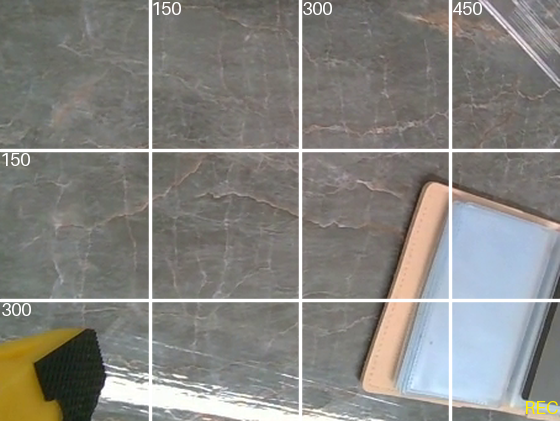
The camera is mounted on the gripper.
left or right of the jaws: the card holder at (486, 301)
Pretty sure it's right.

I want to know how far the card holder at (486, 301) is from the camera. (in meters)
0.241 m.

